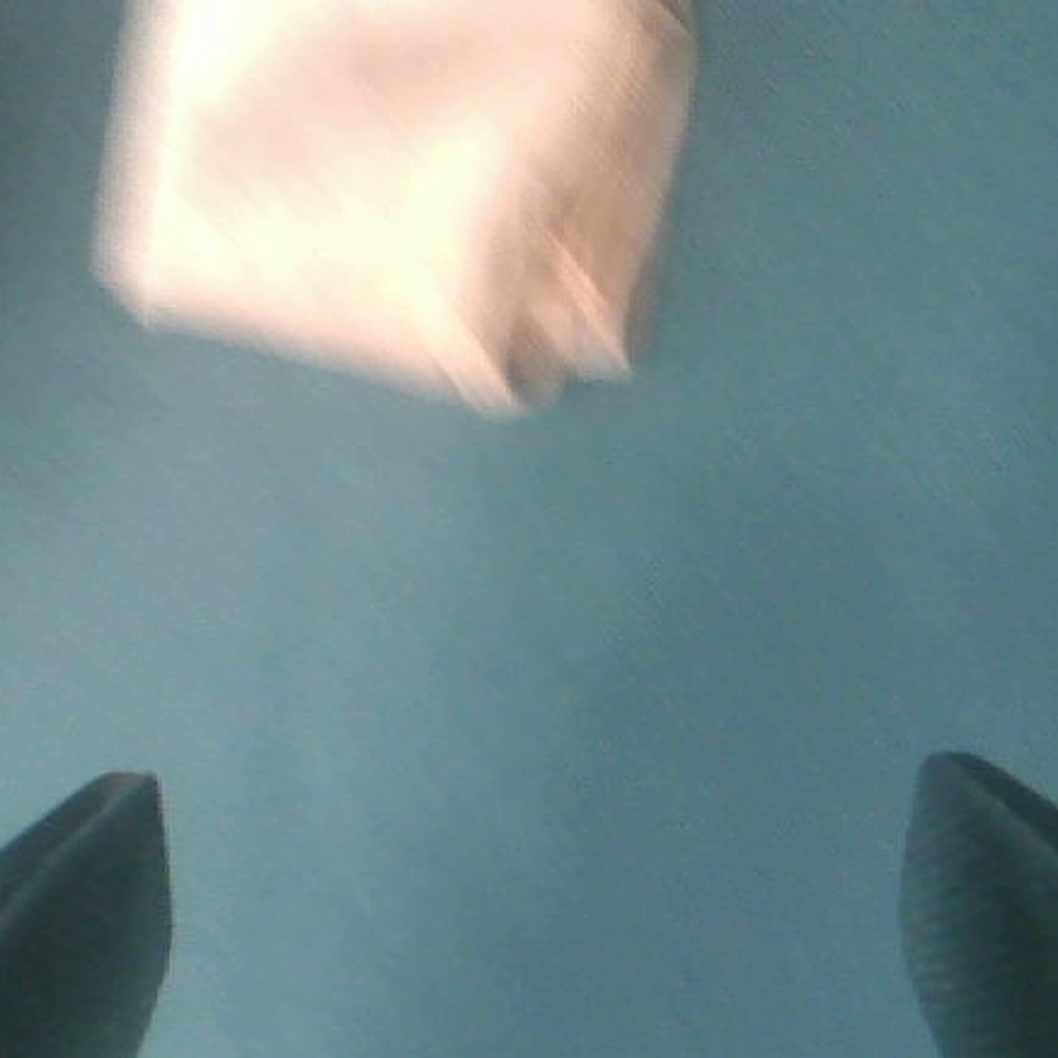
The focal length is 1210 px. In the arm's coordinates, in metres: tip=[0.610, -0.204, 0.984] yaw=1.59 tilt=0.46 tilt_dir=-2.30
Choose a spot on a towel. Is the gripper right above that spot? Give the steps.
Towel: at (398, 192)
Going straight down, the gripper lands at: (797, 604)
Offset right in the image ≈ -0.131 m
Offset up in the image ≈ 0.128 m
Image right, in the arm's axes = (cos(yaw), sin(yaw)) = (cos(1.59), sin(1.59)) = (-0.019, 1.000)
Image up, in the arm's axes = (-sin(yaw), cos(yaw)) = (-1.000, -0.019)
Move = offset right · image right + offset up · image up = -0.131 · (-0.019, 1.000) + 0.128 · (-1.000, -0.019) = (-0.126, -0.133) m
New position = tip + move = (0.610, -0.204) + (-0.126, -0.133) = (0.484, -0.337) m
Distance to move = √((-0.126)² + (-0.133)²) = 0.183 m
Lined up (within 0.02 m)? 0.183 ≥ 0.02, so no
